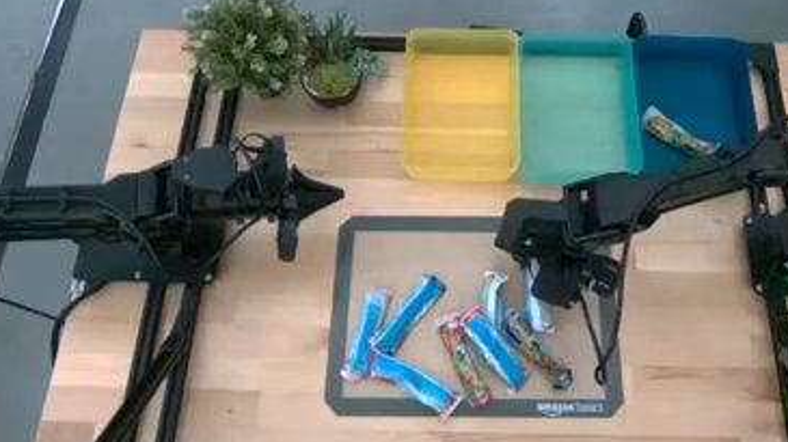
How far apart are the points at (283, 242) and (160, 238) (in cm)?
17.9
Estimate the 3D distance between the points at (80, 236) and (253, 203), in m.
0.229
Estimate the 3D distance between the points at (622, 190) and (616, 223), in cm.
3.8
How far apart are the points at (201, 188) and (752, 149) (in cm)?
62.2
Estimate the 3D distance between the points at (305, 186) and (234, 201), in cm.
10.0
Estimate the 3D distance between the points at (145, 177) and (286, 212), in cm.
17.9
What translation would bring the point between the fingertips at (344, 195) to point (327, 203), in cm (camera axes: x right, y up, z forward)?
-2.2, -1.1, -1.4
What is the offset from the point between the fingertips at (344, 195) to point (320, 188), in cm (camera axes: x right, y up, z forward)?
-3.0, 1.0, -1.7
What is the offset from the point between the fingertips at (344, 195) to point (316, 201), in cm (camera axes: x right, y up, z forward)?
-3.2, -0.7, -3.6
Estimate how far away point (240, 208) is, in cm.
90.6
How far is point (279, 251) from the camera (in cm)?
89.5
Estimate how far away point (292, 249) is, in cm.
89.0
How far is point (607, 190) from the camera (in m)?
0.807
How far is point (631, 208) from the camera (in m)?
0.782
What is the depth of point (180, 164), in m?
0.820
